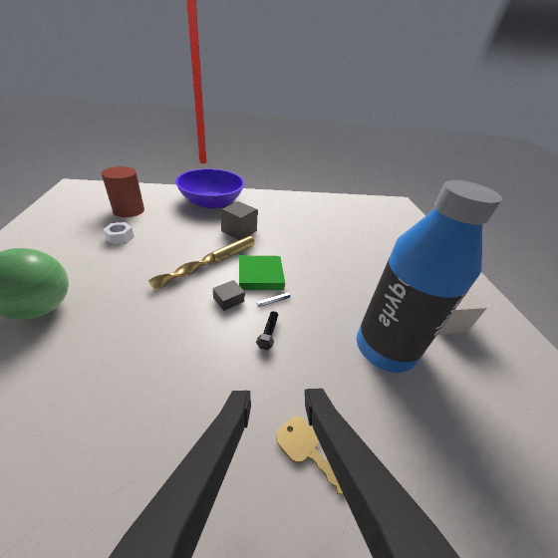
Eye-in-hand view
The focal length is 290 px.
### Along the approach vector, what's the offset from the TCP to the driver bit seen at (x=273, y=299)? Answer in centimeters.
12.5 centimeters ahead.

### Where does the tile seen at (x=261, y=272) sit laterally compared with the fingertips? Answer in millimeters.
15 millimeters left to line up with the tile seen at (x=261, y=272).

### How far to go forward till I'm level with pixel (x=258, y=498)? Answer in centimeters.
Close to 0.7 centimeters.

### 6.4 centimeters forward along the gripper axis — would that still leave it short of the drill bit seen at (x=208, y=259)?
yes

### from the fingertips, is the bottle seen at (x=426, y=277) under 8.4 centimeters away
no

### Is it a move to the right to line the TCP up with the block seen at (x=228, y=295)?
no

